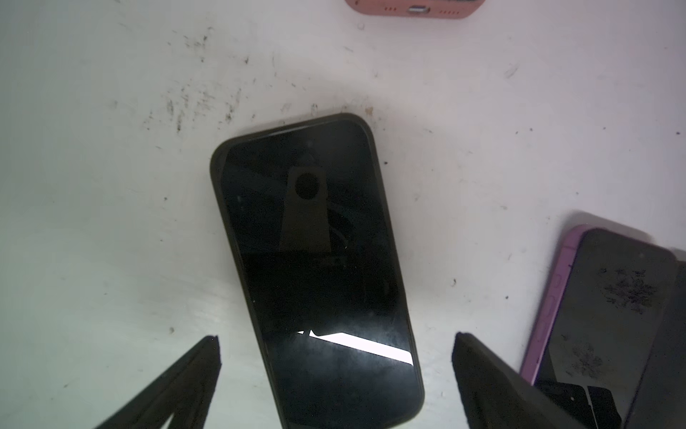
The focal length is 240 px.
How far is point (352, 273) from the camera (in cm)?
11.7
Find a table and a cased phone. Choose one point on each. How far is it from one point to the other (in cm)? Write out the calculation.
Table: at (93, 185), depth ~ 10.9 cm
Cased phone: at (315, 267), depth ~ 11.5 cm
Gap in the image plane ~ 10.6 cm
Depth gap = 11.5 - 10.9 = 0.6 cm
Total distance = sqrt(gap in the image plane**2 + depth gap**2) = sqrt(10.6**2 + 0.6**2) = 10.6 cm
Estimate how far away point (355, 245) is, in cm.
11.6
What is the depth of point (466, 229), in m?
0.133
